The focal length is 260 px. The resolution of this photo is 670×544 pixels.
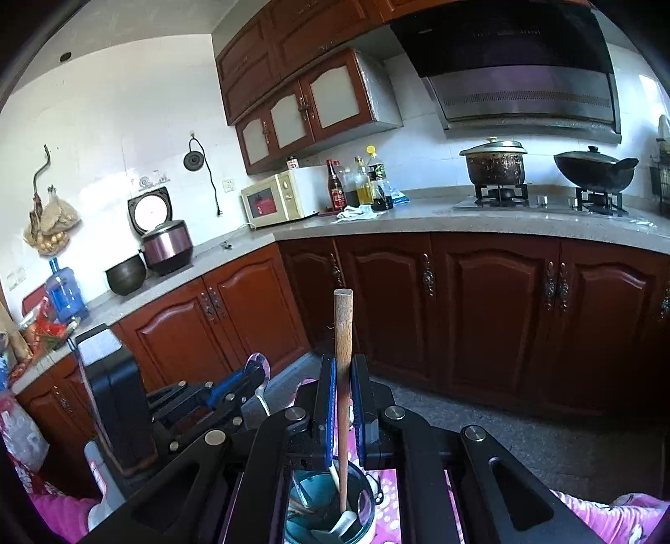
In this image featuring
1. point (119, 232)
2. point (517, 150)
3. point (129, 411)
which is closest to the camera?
point (129, 411)

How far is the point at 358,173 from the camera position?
114.9cm

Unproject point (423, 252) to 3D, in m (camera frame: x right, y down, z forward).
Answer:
(0.270, -0.142, 0.783)

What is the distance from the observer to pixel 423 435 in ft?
0.220

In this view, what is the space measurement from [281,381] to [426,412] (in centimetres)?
80.9

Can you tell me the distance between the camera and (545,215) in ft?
1.579

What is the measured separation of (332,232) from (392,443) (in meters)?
0.958

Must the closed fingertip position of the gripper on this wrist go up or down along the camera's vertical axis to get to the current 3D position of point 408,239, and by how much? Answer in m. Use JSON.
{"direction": "up", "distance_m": 0.222}

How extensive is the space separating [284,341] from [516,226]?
1206mm

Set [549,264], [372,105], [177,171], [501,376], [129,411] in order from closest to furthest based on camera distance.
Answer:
[129,411] < [549,264] < [501,376] < [372,105] < [177,171]

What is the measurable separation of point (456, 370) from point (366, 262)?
54.7 centimetres

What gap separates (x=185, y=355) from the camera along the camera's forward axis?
97.5 cm

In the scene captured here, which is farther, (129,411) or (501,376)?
(501,376)

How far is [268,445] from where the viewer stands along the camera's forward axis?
0.064m

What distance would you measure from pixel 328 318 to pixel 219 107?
165.9 centimetres

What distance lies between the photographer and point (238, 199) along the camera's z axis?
1.599 m

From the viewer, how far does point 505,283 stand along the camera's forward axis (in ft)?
2.102

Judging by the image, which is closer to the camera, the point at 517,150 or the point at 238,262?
the point at 517,150

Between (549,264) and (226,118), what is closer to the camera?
(549,264)

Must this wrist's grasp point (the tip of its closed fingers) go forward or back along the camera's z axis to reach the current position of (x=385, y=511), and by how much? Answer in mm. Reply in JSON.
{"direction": "forward", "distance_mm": 152}

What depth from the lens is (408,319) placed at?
3.126ft

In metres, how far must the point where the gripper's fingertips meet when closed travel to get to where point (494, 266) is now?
0.695

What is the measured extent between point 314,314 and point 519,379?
1.001 meters

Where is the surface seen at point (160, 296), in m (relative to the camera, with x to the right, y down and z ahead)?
(-0.722, -0.005, 0.874)

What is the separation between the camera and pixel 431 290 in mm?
826

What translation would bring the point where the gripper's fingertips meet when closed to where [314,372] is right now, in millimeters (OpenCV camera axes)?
(-133, 389, 1292)

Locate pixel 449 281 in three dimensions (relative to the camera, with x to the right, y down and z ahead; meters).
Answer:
(0.354, -0.051, 0.767)
